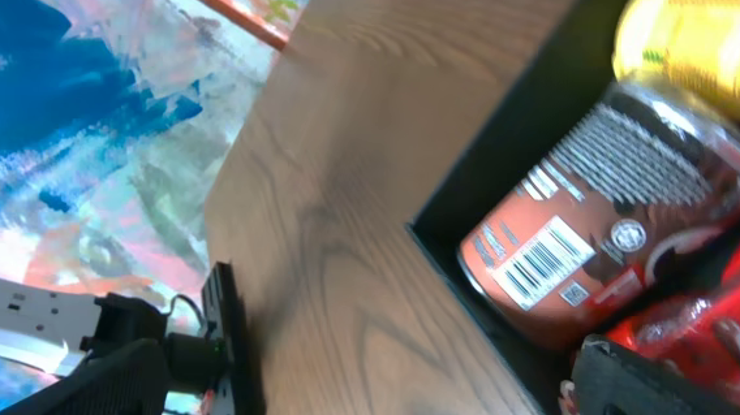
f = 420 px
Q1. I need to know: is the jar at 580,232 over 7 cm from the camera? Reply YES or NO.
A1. YES.

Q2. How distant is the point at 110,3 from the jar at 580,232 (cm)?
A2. My estimate is 92.2 cm.

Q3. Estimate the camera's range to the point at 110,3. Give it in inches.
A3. The camera is 30.7 in from the point at 110,3.

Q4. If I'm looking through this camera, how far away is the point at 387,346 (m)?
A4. Estimated at 0.316 m.

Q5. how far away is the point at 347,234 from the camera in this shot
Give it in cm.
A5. That's 42.1 cm.

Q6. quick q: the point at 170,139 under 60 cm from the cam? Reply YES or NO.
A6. NO.

